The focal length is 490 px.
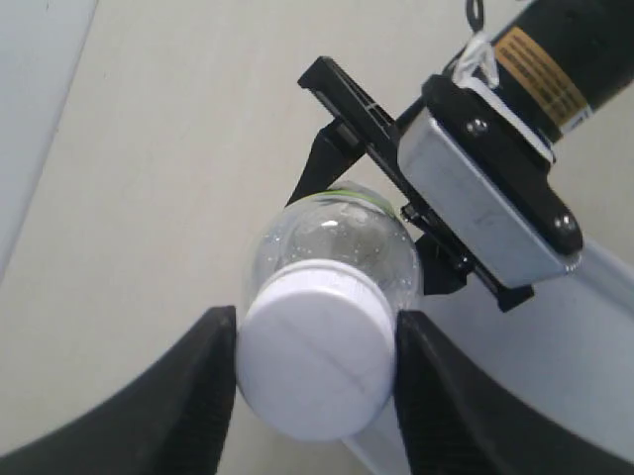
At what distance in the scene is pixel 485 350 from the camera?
31.3 cm

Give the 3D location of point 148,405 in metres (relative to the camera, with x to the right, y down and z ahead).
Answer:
(-0.026, 0.029, 0.076)

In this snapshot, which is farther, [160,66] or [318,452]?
[160,66]

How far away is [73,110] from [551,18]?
38.8cm

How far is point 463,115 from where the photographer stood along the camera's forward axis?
0.514 ft

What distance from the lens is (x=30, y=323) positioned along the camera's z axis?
407 millimetres

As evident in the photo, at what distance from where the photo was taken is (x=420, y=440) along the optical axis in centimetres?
6.7

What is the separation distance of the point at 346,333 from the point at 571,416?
0.26 metres

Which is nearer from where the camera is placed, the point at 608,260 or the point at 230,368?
the point at 230,368

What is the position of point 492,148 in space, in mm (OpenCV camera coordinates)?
(57, -21, 156)

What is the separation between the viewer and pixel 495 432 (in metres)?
0.07

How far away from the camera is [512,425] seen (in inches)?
2.84

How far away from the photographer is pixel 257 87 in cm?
39.0

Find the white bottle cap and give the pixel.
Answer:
(317, 371)

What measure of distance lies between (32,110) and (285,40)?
22.0 cm

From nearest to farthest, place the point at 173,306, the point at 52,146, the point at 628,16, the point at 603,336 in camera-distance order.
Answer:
the point at 628,16 → the point at 603,336 → the point at 173,306 → the point at 52,146

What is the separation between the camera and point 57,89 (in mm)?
431

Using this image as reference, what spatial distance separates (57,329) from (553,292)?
1.220 feet
